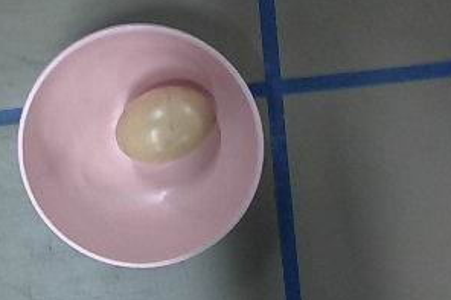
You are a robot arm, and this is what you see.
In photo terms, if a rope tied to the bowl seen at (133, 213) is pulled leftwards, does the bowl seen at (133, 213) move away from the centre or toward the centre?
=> away from the centre
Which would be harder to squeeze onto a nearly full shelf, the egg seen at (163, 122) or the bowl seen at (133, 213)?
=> the bowl
